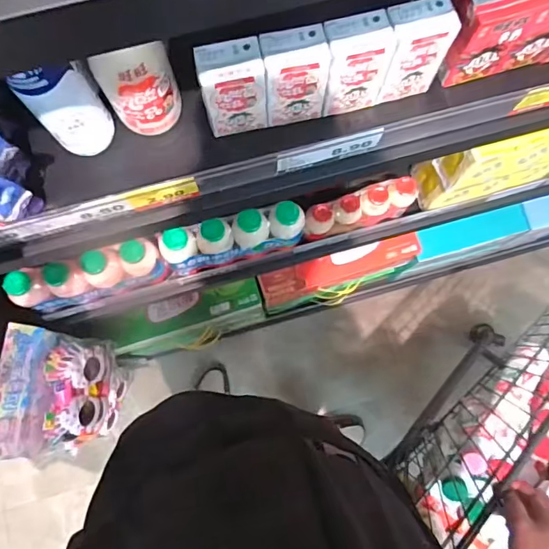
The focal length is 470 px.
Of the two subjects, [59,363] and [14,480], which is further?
[14,480]

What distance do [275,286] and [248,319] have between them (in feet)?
0.82

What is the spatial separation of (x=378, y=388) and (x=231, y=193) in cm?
109.7

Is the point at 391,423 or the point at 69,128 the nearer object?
the point at 69,128

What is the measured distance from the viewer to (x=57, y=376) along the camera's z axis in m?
0.70

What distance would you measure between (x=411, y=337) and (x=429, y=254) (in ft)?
1.09

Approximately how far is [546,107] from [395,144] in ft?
0.49

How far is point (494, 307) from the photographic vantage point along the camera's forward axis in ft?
4.67

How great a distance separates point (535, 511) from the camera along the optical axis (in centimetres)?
55.5

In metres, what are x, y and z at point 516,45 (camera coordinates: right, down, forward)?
(0.205, -0.195, 0.397)

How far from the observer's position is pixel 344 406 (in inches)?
53.28

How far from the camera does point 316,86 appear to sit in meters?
0.38

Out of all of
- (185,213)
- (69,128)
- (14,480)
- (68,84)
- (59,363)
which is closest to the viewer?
(68,84)

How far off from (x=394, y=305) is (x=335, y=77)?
111.0 centimetres

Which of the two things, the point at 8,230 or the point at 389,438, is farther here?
the point at 389,438

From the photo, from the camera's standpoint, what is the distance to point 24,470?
1320 millimetres

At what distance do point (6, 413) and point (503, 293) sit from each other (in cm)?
131.8

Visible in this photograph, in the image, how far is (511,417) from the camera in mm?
790

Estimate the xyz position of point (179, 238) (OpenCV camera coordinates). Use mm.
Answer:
(-129, -50, 639)

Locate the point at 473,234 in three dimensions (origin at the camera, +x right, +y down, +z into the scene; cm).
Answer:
(46.9, -9.4, 110.9)

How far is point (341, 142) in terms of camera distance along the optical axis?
403 mm

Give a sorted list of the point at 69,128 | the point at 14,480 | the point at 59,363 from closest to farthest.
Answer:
1. the point at 69,128
2. the point at 59,363
3. the point at 14,480

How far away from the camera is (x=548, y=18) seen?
0.37 metres
